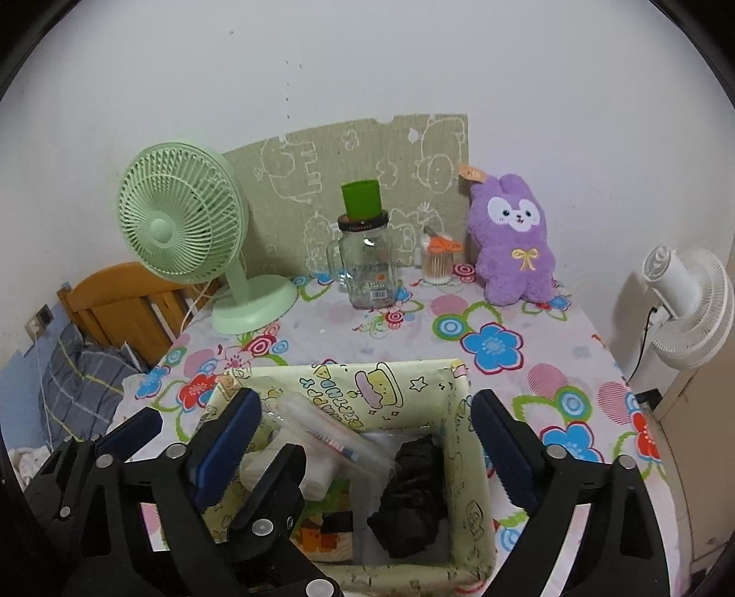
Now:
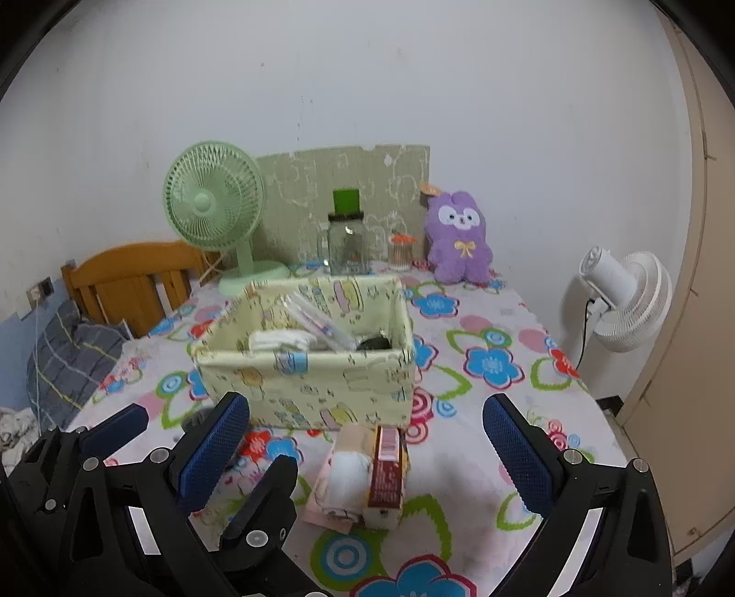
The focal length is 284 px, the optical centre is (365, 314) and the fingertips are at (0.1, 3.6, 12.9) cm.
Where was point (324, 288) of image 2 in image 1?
[339, 381]
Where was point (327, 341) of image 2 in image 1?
[352, 466]
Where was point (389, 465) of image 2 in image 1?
out of view
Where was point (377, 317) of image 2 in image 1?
[425, 410]
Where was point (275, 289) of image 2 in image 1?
[267, 382]
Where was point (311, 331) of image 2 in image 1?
[327, 457]
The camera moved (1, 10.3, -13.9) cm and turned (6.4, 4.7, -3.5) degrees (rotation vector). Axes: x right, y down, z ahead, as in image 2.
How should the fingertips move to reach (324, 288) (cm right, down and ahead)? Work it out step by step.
Match in image 1: (339, 381)
Lens distortion: small
Without the rotation = (339, 381) rotated by (-6.4, -4.7, 3.5) degrees = (309, 414)
Shift in y = 414 - 288 = 126 px
Pixels from centre = 414 - 314 = 100 px
Depth = (focal length × move down - pixels from centre × move ahead) / shift = (284 × 10.3 - 100 × (-13.9)) / 126 = (2925.2 - (-1390)) / 126 = 4315.2 / 126 = 34.2 cm
Right of the camera = (x - centre x) × depth / focal length = (324 - 365) × 34.2 / 284 = -4.9 cm
Down from the camera = (y - centre y) × depth / focal length = (288 - 314) × 34.2 / 284 = -3.1 cm
Offset = (right, down, depth) - fingertips = (-4.9, -3.1, 34.2) - (0.1, 3.6, 12.9) = (-5.0, -6.7, 21.3) cm
If I closed now, would that point be between the fingertips? no
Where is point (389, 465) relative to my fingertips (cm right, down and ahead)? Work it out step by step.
Match in image 1: out of view, so can't triangulate
Depth ≈ 17.3 cm
Right of the camera ≈ 1.7 cm
Down from the camera ≈ 10.2 cm
Offset = (right, down, depth) - fingertips = (1.7, 10.2, 17.3) - (0.1, 3.6, 12.9) = (1.6, 6.6, 4.4) cm
If I closed now, would that point be between the fingertips? no
